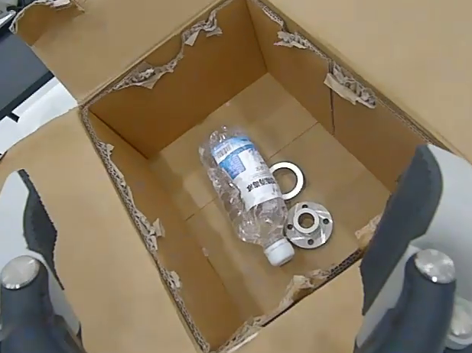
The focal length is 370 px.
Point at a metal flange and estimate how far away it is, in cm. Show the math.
Location: (310, 226)
Opposite edges: (287, 221), (331, 231)
Size in pixels = √((331 - 287)² + (231 - 221)²) = 45 px
Real size ≈ 5.2 cm
Depth = focal length × real size / size in pixels = 370 × 5.2 / 45 = 42.8 cm
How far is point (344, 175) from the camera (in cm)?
45.3
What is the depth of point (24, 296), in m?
0.074
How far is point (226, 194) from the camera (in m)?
0.453
